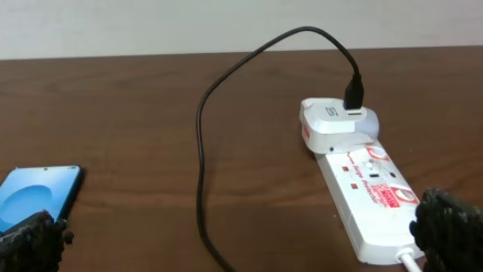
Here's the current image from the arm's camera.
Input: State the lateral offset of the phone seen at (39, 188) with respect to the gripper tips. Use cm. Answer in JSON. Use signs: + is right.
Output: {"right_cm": -17}
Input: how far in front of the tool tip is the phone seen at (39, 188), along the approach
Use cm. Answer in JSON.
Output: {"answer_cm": 19}
